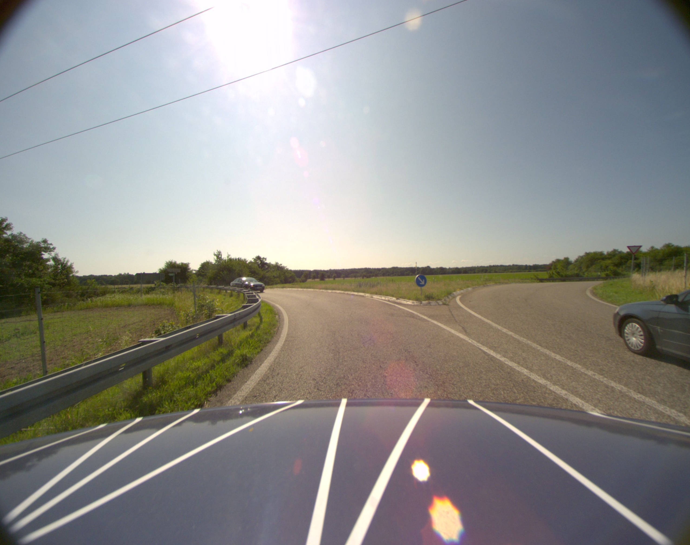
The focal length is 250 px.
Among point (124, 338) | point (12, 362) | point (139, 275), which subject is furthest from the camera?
point (139, 275)

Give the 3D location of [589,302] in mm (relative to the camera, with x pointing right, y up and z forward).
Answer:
(11070, -1342, 11084)

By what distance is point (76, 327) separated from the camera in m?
12.9

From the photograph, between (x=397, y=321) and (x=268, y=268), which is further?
(x=268, y=268)

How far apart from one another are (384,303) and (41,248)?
2771 cm

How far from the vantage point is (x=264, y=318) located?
348 inches

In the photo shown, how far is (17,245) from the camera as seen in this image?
1916 cm

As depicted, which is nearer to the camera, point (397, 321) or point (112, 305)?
point (397, 321)

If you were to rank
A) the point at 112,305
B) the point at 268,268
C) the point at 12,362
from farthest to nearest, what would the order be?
the point at 268,268 → the point at 112,305 → the point at 12,362

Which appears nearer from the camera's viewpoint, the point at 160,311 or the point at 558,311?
the point at 558,311

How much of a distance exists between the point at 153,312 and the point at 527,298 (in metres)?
23.4

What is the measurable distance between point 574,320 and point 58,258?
1521 inches

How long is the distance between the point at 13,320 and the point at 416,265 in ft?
105

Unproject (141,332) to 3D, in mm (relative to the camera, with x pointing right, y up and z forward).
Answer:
(-9394, -2775, 11293)

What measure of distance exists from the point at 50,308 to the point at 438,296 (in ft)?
94.3

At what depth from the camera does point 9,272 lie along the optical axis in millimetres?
18215

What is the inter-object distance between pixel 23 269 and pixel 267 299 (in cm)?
2083

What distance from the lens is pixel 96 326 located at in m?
13.1

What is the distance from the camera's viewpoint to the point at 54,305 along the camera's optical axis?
1957cm

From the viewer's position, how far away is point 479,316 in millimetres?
8332

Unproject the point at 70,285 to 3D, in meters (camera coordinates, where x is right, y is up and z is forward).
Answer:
(-27.02, -1.26, 24.13)

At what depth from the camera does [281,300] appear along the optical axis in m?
15.5

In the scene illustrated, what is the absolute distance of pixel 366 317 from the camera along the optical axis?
885cm
